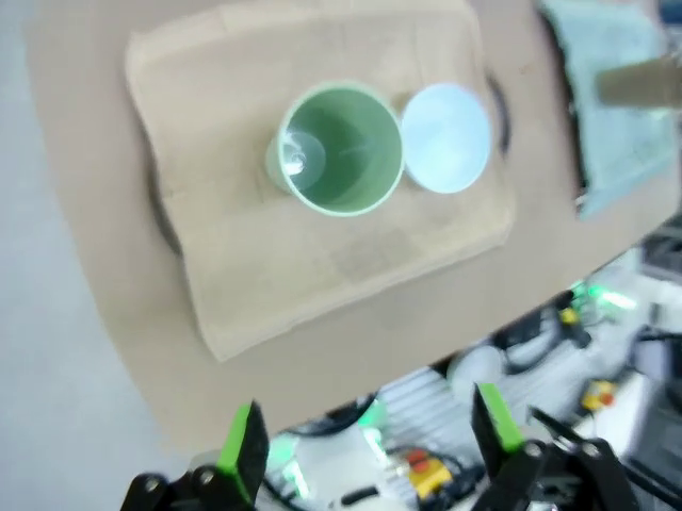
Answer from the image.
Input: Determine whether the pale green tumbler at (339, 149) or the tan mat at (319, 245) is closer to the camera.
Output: The pale green tumbler at (339, 149) and the tan mat at (319, 245) differ in depth, and the closer of them is the pale green tumbler.
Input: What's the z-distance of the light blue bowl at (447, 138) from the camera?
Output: The light blue bowl at (447, 138) sits 38.4 centimeters from the camera.
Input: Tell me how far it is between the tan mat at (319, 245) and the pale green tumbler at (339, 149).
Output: The Euclidean distance from the tan mat at (319, 245) to the pale green tumbler at (339, 149) measures 10.9 centimeters.
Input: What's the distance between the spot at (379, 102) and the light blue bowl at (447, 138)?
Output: The spot at (379, 102) and the light blue bowl at (447, 138) are 15.7 centimeters apart.
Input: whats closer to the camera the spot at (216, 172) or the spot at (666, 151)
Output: The nearer to the camera, of the spot at (216, 172) and the spot at (666, 151), is the spot at (216, 172).
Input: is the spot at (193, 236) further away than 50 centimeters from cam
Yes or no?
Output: No
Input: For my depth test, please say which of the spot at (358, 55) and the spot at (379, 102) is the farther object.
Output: Ranking the spot at (358, 55) and the spot at (379, 102) by depth, the farther comes out as the spot at (358, 55).
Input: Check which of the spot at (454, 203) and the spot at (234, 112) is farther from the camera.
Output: Given the spot at (454, 203) and the spot at (234, 112), the farther one from the lens is the spot at (454, 203).
